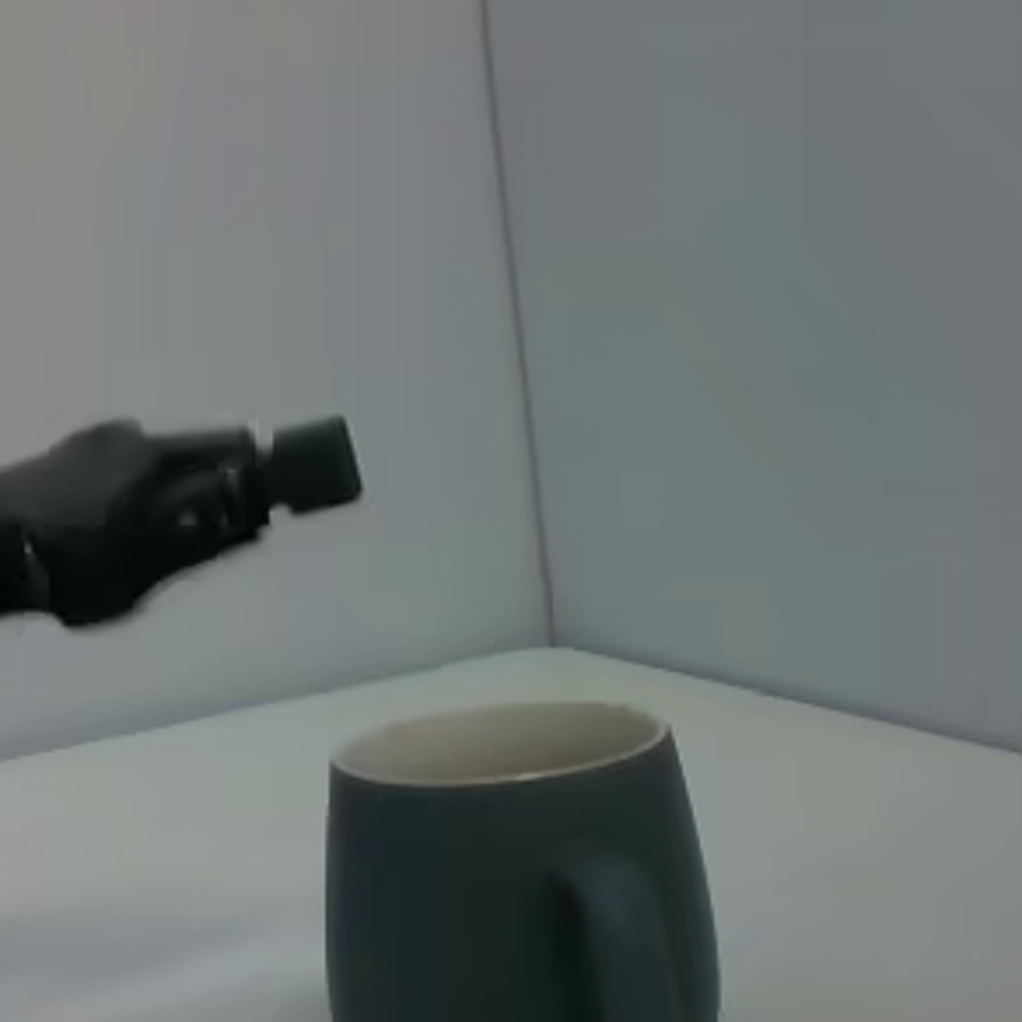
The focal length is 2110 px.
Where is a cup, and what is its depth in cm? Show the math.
Location: (523, 971)
Edge pixels: (330, 939), (708, 920)
Apparent span = sqrt((708 - 330)^2 + (939 - 920)^2) = 378 px
Physical span ≈ 8.9 cm
Depth = focal length * physical span / apparent span = 2110 * 8.9 / 378 = 49.7 cm
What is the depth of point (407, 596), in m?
1.011
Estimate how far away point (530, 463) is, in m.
1.030
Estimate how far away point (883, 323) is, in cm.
78.6
